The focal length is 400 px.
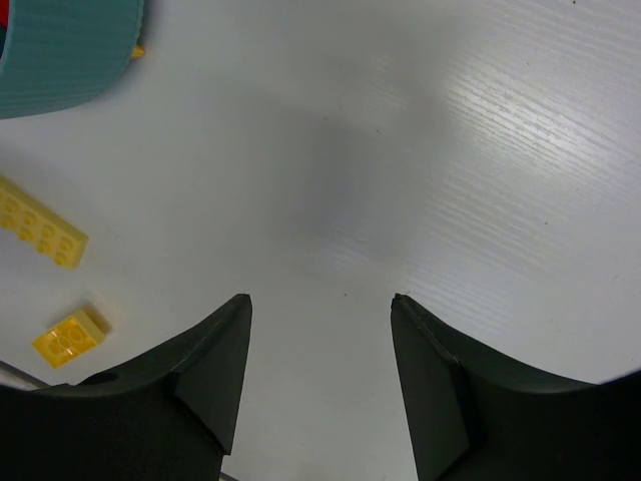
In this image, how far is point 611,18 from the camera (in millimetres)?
177

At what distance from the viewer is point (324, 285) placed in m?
0.266

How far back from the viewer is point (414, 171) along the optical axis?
0.733 feet

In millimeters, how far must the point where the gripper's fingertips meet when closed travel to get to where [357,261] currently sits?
107

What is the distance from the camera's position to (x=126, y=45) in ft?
0.673

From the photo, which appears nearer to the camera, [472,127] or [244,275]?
[472,127]

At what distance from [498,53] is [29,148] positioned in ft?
1.007

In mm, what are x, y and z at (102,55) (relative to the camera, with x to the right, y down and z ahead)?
(-112, -94, 194)

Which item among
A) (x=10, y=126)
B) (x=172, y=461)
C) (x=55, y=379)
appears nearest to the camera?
(x=172, y=461)

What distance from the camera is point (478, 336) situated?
0.256 m

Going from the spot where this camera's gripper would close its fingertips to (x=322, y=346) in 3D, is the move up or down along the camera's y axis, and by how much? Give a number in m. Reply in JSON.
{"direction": "down", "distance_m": 0.052}

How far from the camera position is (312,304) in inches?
10.78

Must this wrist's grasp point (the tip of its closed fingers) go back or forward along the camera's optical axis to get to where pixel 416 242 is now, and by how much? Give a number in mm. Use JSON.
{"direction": "forward", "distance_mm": 91}

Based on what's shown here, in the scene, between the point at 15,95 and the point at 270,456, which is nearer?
the point at 15,95

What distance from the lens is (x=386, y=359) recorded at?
279mm

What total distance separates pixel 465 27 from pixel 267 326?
0.223 m

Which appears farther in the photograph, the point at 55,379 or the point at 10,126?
the point at 55,379

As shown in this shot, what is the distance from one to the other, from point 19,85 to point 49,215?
154 mm

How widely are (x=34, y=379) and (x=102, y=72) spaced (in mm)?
328

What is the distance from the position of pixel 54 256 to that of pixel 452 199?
0.947 ft

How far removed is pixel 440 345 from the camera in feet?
0.306

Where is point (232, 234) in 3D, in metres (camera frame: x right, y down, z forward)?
(-0.064, -0.007, 0.266)

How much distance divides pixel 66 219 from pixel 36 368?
7.02 inches

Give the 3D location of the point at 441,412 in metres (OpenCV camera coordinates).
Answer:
(0.025, 0.037, 0.088)

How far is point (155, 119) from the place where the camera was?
245 millimetres

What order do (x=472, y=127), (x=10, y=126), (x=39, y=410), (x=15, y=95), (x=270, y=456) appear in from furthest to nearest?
(x=270, y=456) → (x=10, y=126) → (x=472, y=127) → (x=15, y=95) → (x=39, y=410)

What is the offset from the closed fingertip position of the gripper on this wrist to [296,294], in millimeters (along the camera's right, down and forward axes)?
(-19, 12, 125)
